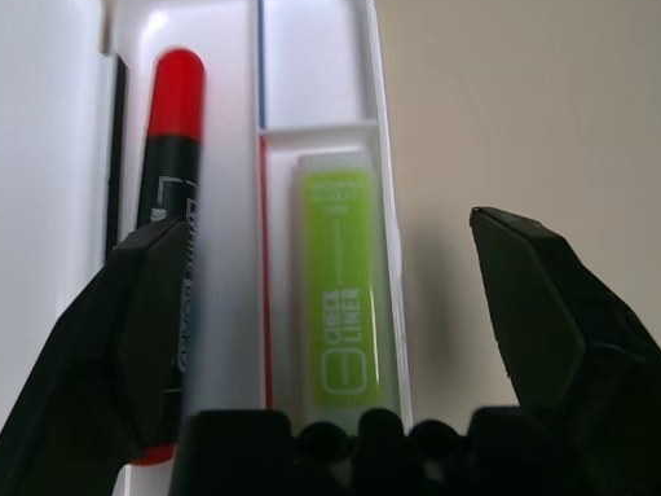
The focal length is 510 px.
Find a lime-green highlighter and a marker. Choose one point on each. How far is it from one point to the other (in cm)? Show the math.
Lime-green highlighter: at (349, 376), depth ≈ 13.6 cm
Marker: at (173, 130), depth ≈ 15.6 cm
Difference across the image ≈ 8.6 cm
Depth difference = 15.6 − 13.6 = 2.0 cm
Straight-line distance = √(difference across the image² + depth difference²) = √(8.6² + 2.0²) = 8.8 cm
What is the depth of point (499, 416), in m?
0.063
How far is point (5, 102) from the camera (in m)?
0.144
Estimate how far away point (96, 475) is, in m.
0.078
